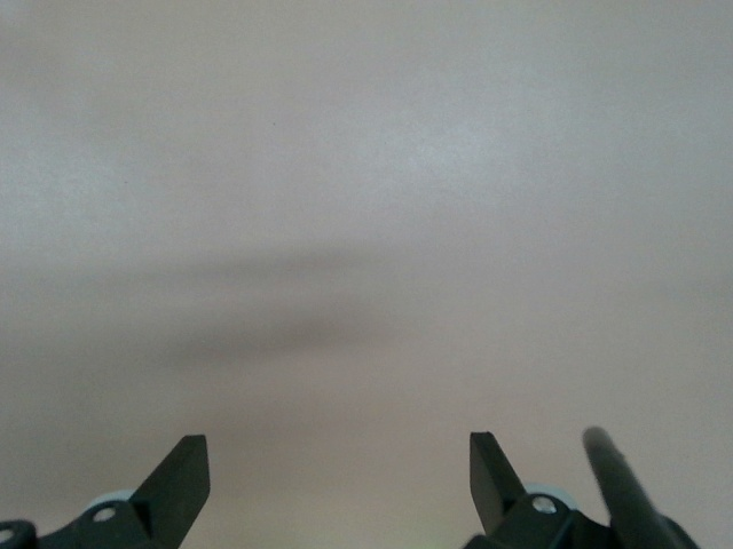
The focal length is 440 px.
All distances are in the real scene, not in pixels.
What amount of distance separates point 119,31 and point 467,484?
0.751 metres

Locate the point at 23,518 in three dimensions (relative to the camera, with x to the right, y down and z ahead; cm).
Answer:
(-50.3, 35.3, 64.2)

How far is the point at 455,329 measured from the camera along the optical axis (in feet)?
1.951

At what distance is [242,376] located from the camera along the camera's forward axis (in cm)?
60.6

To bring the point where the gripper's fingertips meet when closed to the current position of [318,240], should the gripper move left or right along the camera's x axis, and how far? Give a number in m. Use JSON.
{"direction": "left", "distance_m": 0.054}

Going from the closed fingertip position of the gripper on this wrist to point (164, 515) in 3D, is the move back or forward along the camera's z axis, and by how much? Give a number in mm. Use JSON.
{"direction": "back", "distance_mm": 45}

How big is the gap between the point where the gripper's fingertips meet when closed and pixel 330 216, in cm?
42.9

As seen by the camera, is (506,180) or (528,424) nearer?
(506,180)

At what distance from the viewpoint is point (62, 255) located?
0.577 meters

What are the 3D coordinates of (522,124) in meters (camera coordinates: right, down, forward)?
(0.191, -0.190, 0.549)

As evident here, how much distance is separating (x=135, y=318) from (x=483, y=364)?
18.66 inches

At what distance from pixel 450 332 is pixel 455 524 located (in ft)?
0.968

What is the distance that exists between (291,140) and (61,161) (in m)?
0.294

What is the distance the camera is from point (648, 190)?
22.15 inches

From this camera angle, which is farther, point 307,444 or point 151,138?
point 307,444

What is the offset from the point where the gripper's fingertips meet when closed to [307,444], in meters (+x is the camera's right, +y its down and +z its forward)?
(-0.076, 0.177, 0.459)

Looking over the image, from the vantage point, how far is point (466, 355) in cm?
60.1

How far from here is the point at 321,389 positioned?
60.9cm

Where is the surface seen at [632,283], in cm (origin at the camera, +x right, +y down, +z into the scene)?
(35.0, 0.9, 58.4)

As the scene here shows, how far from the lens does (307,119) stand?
0.549m

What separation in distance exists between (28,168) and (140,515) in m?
0.616

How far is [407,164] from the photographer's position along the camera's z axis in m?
0.558

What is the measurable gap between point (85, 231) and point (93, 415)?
0.846ft

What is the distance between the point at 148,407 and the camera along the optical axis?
613mm
